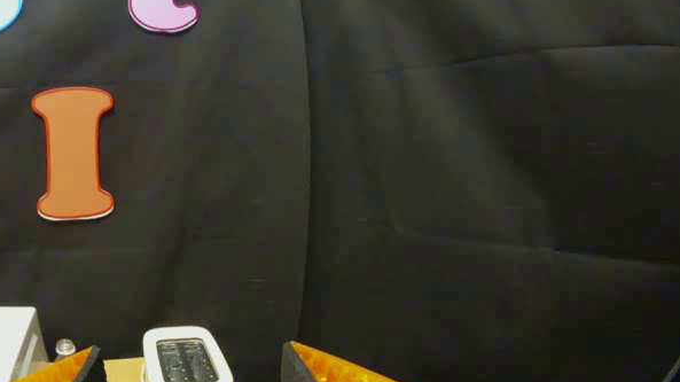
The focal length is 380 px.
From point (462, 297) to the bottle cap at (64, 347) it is 28.8 inches.
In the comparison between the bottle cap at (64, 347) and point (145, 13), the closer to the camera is the bottle cap at (64, 347).
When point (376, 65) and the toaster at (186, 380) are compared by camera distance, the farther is point (376, 65).
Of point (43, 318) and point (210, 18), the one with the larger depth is point (210, 18).
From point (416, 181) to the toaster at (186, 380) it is 23.7 inches.
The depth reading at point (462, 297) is 27.7 inches.
